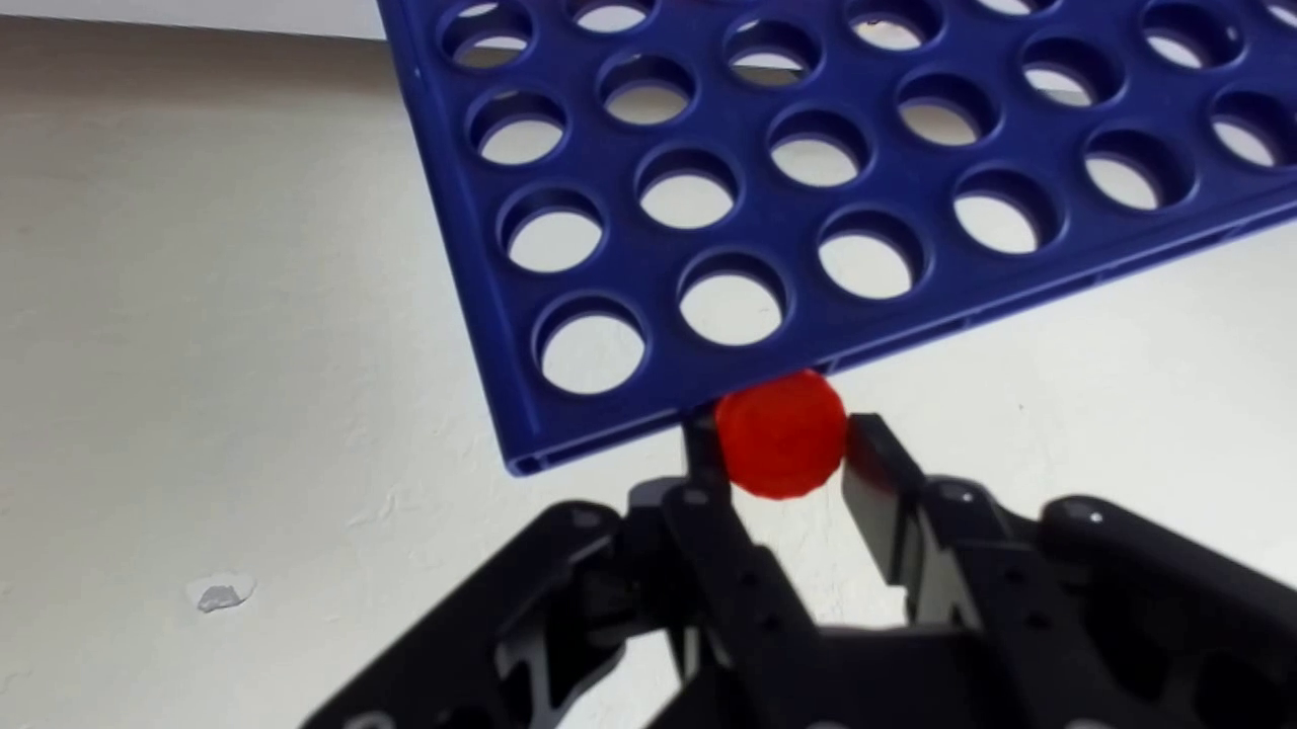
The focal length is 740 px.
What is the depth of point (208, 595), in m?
0.264
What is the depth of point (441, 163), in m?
0.177
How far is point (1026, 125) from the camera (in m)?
0.185
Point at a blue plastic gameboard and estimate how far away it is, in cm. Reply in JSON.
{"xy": [1163, 107], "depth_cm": 18.6}
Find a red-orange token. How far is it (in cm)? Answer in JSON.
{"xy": [781, 421], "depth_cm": 16.0}
